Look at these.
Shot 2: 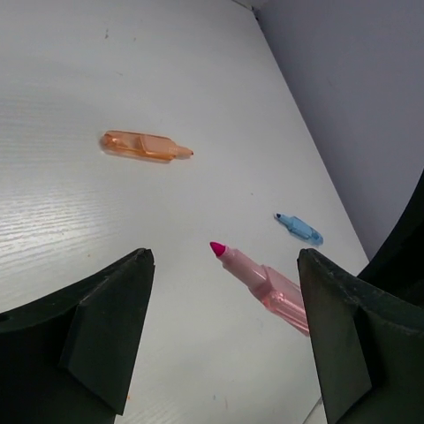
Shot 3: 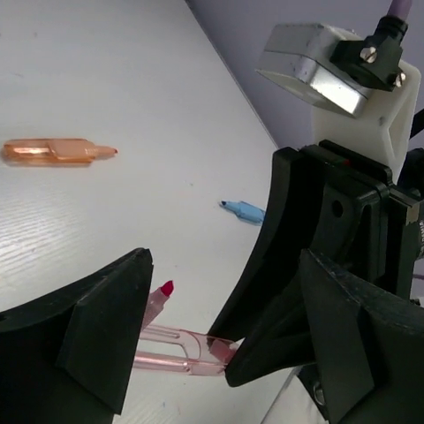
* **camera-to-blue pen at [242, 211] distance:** 20.1 inches
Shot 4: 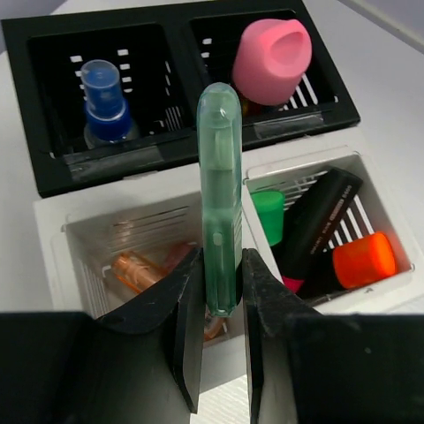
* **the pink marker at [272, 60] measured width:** 1.6 inches
